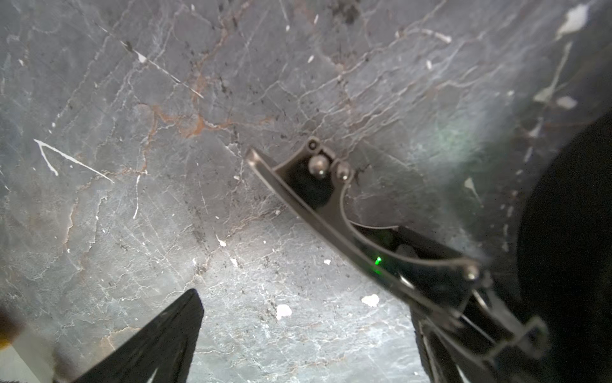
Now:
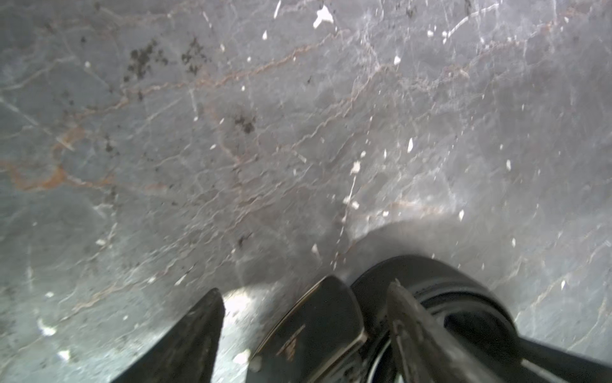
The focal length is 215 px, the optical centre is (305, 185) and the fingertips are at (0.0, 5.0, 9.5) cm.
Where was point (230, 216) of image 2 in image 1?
[341, 144]
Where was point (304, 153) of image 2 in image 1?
[446, 27]
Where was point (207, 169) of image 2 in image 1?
[309, 90]
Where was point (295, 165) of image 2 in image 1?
[431, 53]
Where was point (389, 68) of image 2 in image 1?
out of view
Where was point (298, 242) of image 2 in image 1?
[440, 175]
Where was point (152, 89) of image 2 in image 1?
[242, 9]
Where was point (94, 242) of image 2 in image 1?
[232, 177]
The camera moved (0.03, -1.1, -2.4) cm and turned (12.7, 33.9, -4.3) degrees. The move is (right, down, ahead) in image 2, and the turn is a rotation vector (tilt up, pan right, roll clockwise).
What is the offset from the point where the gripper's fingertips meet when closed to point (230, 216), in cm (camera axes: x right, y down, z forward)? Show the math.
In image 1: (341, 144)
Lens distortion: small, but non-square pixels can throw off triangulation
Depth ~ 10.4 cm
Right of the camera = (x - centre x) * depth / focal length = (230 - 305) * 10.4 / 215 = -3.6 cm
Down from the camera = (y - centre y) * depth / focal length = (216 - 185) * 10.4 / 215 = 1.5 cm
From the fingertips = (right, down, depth) - fingertips = (-3.6, 1.5, 10.4) - (0.0, 5.0, 9.5) = (-3.6, -3.5, 0.9) cm
Between the fingers? no
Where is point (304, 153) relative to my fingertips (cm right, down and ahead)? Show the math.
In image 1: (446, 27)
Lens distortion: small, but non-square pixels can throw off triangulation
Depth ~ 11.1 cm
Right of the camera ~ 0.0 cm
Down from the camera ~ -1.5 cm
From the fingertips = (right, down, depth) - fingertips = (0.0, -1.5, 11.1) - (0.0, 5.0, 9.5) = (0.0, -6.5, 1.6) cm
Between the fingers? no
